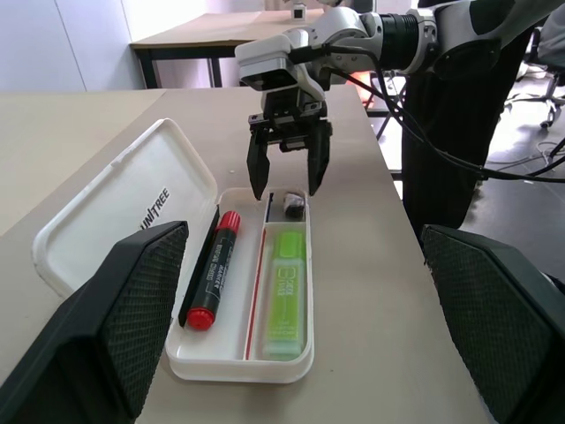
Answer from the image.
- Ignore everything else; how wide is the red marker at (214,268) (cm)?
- 1.6 cm.
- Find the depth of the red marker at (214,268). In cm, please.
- 26.1 cm.
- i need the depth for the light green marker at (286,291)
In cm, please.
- 24.6 cm.
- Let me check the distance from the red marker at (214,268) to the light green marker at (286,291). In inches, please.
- 2.3 in.
